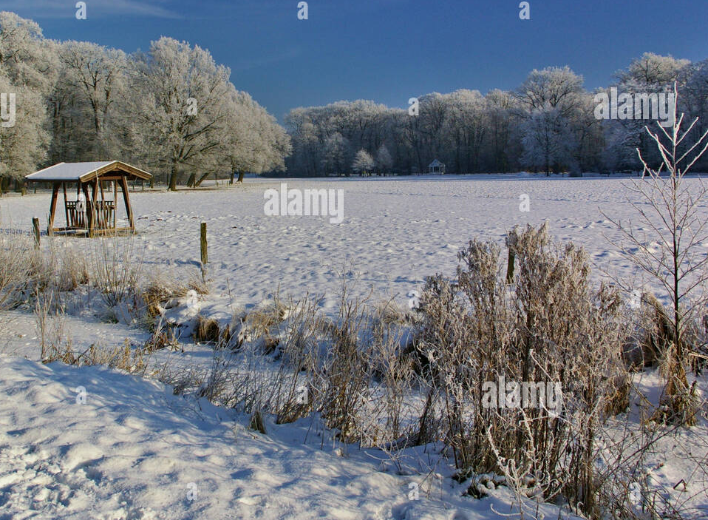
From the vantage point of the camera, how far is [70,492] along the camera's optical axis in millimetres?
2422

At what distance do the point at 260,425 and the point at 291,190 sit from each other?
37.1 meters

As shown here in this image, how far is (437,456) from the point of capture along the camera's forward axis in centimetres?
375

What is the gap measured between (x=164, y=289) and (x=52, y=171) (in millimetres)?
11397

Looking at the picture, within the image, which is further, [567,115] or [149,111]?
[567,115]

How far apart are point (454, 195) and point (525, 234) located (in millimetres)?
29381

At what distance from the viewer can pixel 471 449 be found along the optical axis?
3454 mm

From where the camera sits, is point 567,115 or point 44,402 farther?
point 567,115

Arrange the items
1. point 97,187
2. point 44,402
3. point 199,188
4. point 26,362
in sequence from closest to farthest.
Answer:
point 44,402, point 26,362, point 97,187, point 199,188

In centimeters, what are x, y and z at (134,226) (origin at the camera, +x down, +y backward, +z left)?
(-121, -1737, 798)

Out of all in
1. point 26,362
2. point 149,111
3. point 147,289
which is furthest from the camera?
point 149,111

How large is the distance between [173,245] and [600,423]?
1285cm

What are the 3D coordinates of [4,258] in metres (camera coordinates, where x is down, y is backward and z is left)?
(-0.02, -7.16, 5.38)

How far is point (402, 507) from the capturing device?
2.79m

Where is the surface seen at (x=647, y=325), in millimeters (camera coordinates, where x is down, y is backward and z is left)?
(703, -5823, -3157)

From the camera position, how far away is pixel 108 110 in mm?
46509

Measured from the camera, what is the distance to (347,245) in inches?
540

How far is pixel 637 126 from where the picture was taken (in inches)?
1998

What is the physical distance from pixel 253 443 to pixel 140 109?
133 ft

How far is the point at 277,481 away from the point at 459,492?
109 centimetres

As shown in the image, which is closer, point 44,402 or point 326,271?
point 44,402

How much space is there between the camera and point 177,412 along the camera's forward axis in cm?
396

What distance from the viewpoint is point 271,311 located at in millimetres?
7731
